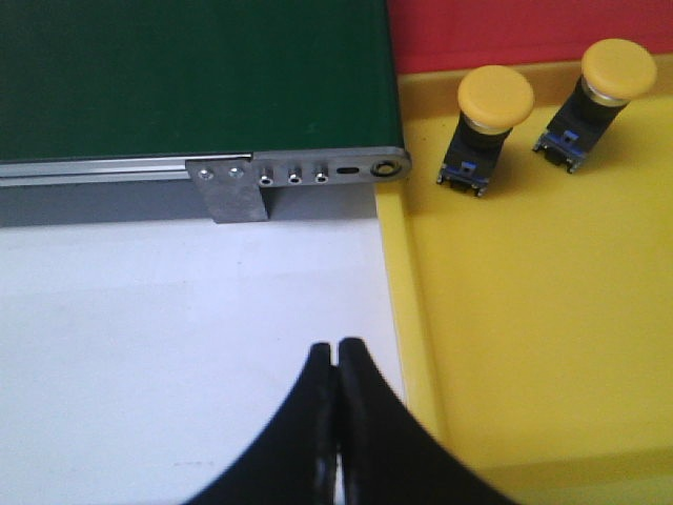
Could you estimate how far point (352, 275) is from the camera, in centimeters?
31.0 cm.
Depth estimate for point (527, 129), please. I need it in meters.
0.347 m.
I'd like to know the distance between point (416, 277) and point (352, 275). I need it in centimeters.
4.3 cm.
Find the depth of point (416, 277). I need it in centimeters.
28.4 cm.
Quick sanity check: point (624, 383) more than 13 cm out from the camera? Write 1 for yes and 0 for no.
1
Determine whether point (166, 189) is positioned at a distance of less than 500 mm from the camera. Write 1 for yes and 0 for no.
1
